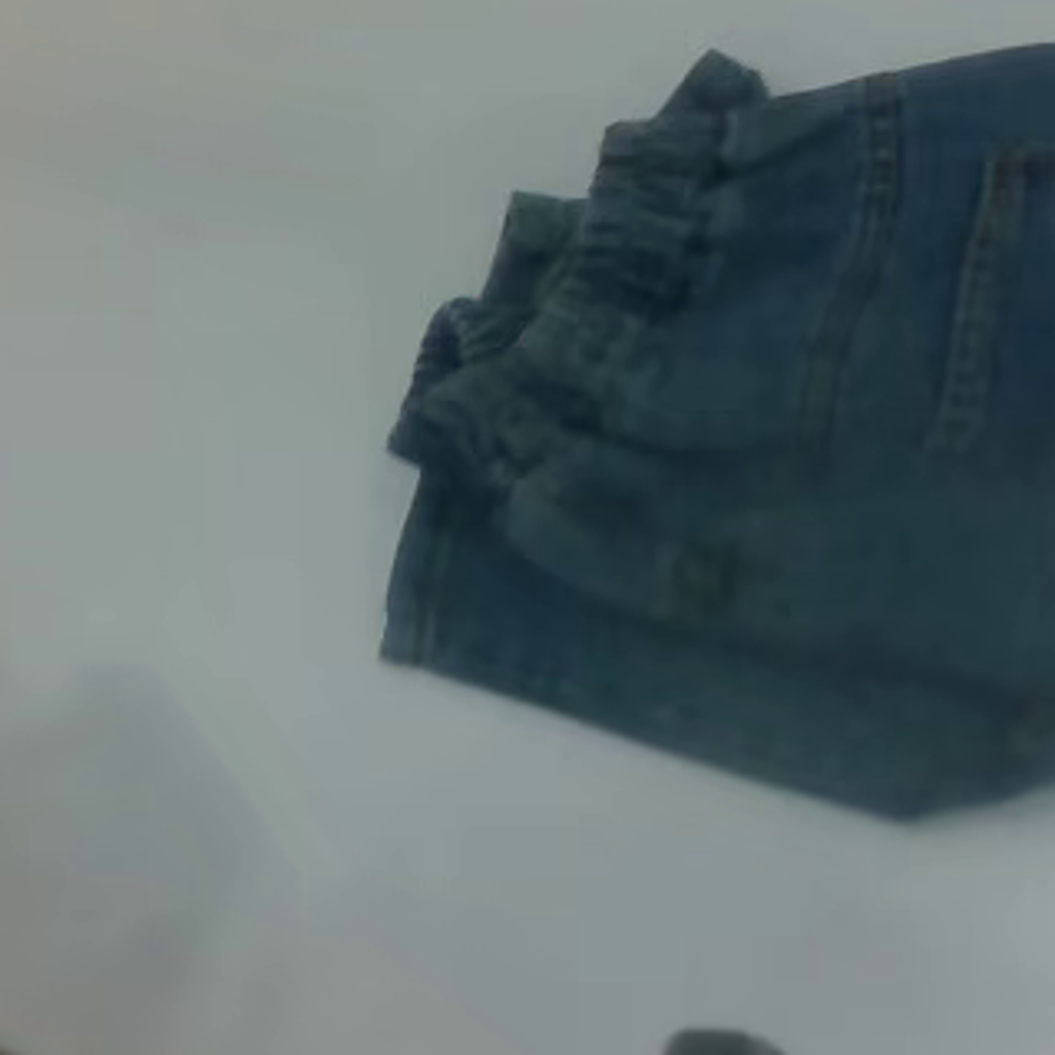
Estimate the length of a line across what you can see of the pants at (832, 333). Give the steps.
Actual span ≈ 24.0 cm
Endpoints: (793, 787), (854, 82)
Span in the image = √((854 - 793)² + (787 - 82)²) = 708 px
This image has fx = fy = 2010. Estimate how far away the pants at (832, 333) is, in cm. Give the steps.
Depth = focal length × actual span / span in the image = 2010 × 24.0 / 708 = 68.1 cm
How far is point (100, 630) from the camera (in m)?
0.74
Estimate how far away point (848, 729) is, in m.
0.61
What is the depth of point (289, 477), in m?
0.74
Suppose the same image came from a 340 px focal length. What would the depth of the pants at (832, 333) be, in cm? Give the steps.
Depth = focal length × actual span / span in the image = 340 × 24.0 / 708 = 11.5 cm
